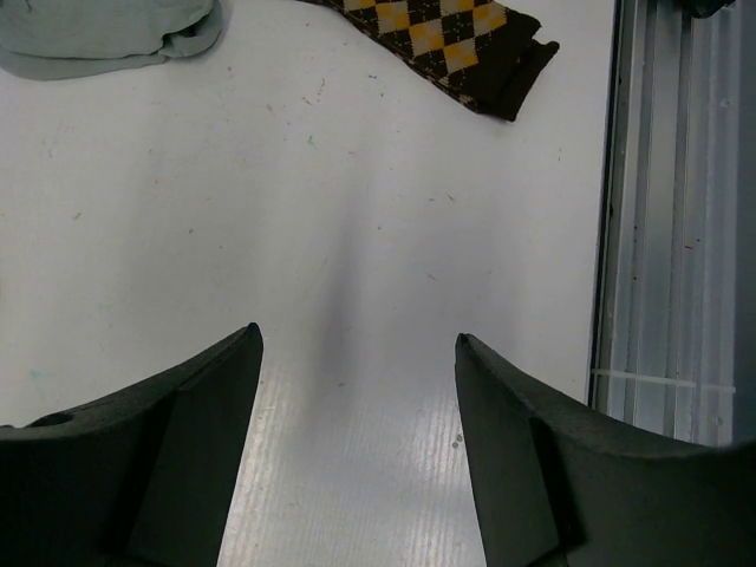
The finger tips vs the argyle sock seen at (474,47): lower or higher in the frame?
Lower
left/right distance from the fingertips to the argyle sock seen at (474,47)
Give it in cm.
Right: 7.4 cm
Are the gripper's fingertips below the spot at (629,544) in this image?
No
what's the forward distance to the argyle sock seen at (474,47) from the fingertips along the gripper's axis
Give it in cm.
26.9 cm
